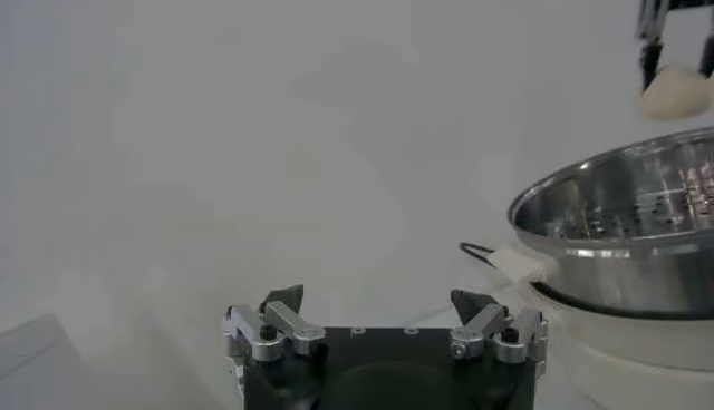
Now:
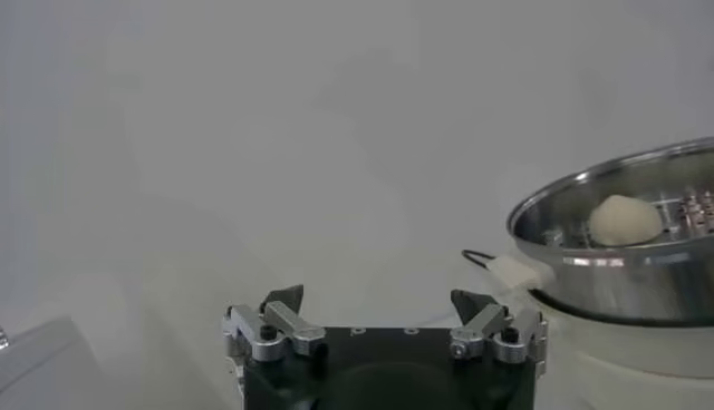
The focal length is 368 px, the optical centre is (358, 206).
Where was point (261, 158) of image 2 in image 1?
[255, 150]
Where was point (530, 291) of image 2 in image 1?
[532, 284]
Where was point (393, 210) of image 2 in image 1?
[390, 202]
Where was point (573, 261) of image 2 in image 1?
[577, 252]
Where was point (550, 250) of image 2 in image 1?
[553, 241]
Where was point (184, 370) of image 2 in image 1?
[179, 367]
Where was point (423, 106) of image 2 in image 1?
[420, 96]
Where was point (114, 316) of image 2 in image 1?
[106, 313]
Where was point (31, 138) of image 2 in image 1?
[16, 130]
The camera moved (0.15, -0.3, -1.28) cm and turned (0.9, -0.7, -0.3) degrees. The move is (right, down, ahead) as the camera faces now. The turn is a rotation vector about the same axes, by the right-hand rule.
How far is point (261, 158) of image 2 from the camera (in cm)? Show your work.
In image 1: (255, 150)
Lens distortion: small
Corrected for the turn = (255, 150) rotated by (-0.9, 0.7, 0.3) degrees = (260, 156)
Parallax in y = 156 − 158 = -2 px, too small to triangulate
Depth by eye ≈ 63.7 cm
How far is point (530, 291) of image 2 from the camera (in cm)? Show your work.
In image 1: (532, 284)
Lens distortion: small
Corrected for the turn = (532, 284) rotated by (-0.9, 0.7, 0.3) degrees = (538, 291)
Parallax in x = 538 − 530 = 8 px, too small to triangulate
Depth by eye ≈ 41.5 cm
